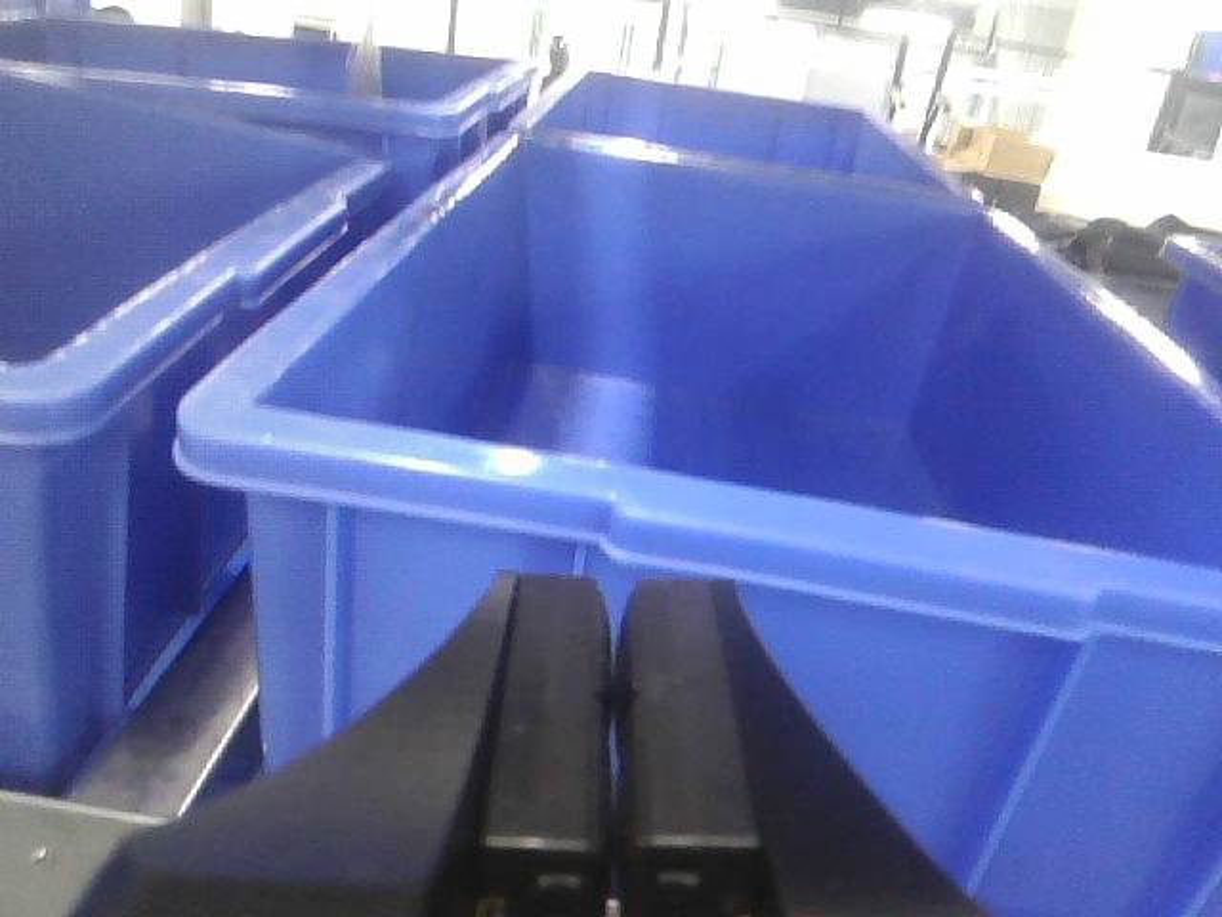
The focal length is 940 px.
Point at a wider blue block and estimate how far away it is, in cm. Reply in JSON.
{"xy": [846, 142], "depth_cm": 109.9}
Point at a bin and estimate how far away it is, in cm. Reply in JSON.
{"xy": [617, 367], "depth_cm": 71.6}
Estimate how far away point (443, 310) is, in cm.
47.5
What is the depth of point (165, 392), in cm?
32.0
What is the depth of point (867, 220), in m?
0.658
